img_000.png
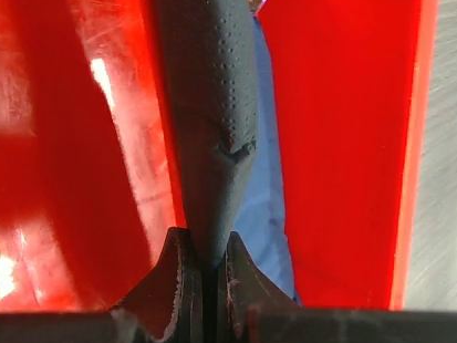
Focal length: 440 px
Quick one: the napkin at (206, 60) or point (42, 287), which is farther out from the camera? Point (42, 287).
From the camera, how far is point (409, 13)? 16.0 cm.
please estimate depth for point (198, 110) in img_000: 9.2 cm.
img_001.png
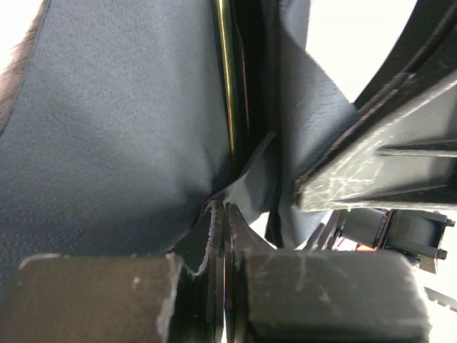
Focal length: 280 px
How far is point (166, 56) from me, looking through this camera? 9.9 cm.
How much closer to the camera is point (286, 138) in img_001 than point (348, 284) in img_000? 11.8 cm.
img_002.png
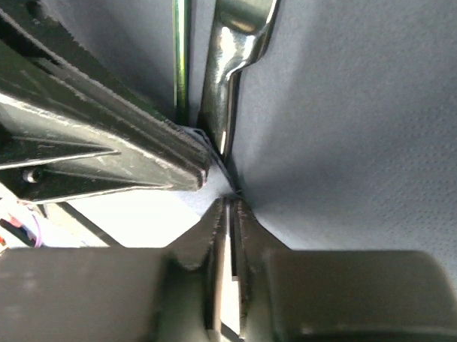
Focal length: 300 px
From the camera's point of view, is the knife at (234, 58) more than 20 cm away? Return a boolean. False
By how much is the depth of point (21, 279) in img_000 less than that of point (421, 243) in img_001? 21.2 cm.
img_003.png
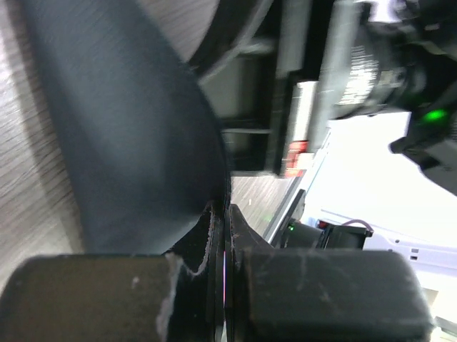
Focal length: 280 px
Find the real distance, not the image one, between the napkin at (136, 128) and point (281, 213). 38.0 cm.
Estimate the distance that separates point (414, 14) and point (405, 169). 60.9 cm.
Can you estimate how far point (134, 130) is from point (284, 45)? 7.8 cm.
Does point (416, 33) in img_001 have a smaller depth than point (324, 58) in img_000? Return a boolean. True
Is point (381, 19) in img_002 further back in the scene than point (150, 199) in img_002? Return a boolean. False
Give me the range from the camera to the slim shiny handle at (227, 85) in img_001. 13.1 cm.
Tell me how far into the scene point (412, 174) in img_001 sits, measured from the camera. 11.6 cm.
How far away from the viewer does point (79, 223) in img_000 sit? 16.8 cm.
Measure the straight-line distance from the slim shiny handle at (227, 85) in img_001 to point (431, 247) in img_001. 37.5 cm.
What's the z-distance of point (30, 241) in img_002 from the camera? 72.6 cm.
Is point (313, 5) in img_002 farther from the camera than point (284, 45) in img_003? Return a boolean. False
